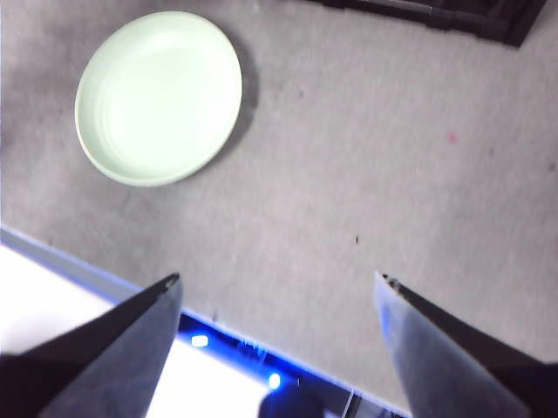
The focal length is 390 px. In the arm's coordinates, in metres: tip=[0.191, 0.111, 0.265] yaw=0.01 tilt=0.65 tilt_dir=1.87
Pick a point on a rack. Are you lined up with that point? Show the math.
Rack: pixel (437, 13)
Where the gripper would land if lowered straight down: (338, 300)
Gap right in the image ≈ 0.103 m
Gap up in the image ≈ 0.273 m
Image right, in the arm's axes = (cos(yaw), sin(yaw)) = (cos(0.01), sin(0.01)) = (1.000, 0.010)
Image up, in the arm's axes = (-sin(yaw), cos(yaw)) = (-0.010, 1.000)
Move = gap right × image right + gap up × image up = 0.103 × (1.000, 0.010) + 0.273 × (-0.010, 1.000) = (0.100, 0.274) m
Target = tip + move = (0.191, 0.111) + (0.100, 0.274) = (0.291, 0.385) m
Length of the move = √(0.100² + 0.274²) = 0.292 m
Lined up (within 0.02 m)? 0.292 ≥ 0.02, so no
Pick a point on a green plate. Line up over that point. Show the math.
Green plate: pixel (158, 97)
Where the gripper would land if lowered straight down: (338, 300)
Gap right in the image ≈ -0.204 m
Gap up in the image ≈ 0.229 m
Image right, in the arm's axes = (cos(yaw), sin(yaw)) = (cos(0.01), sin(0.01)) = (1.000, 0.010)
Image up, in the arm's axes = (-sin(yaw), cos(yaw)) = (-0.010, 1.000)
Move = gap right × image right + gap up × image up = -0.204 × (1.000, 0.010) + 0.229 × (-0.010, 1.000) = (-0.206, 0.227) m
Target = tip + move = (0.191, 0.111) + (-0.206, 0.227) = (-0.015, 0.338) m
Length of the move = √((-0.206)² + 0.227²) = 0.307 m
Already lined up (within 0.02 m)? 0.307 ≥ 0.02, so no
